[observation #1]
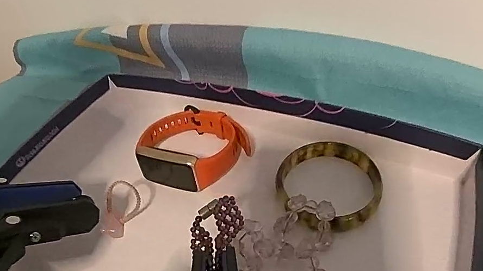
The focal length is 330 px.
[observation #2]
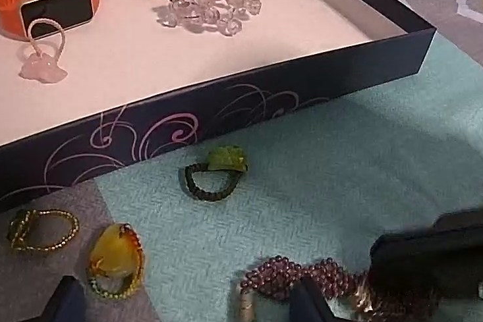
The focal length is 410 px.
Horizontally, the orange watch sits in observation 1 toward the left.
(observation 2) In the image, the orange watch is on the left.
